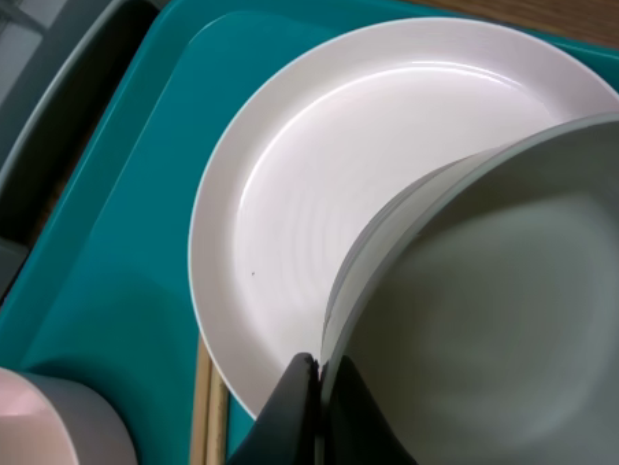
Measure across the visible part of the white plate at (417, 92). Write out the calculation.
Actual span ≈ 17.5 cm
Opposite edges: (194, 302), (523, 33)
Span in the image = √((523 − 194)² + (302 − 33)²) = 425 px
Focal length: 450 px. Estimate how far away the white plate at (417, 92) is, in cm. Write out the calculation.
Depth = focal length × actual span / span in the image = 450 × 17.5 / 425 = 18.5 cm
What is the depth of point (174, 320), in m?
0.212
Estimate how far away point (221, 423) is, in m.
0.189
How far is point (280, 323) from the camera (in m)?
0.192
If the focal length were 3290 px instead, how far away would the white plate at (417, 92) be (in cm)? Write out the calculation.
Depth = focal length × actual span / span in the image = 3290 × 17.5 / 425 = 135.5 cm
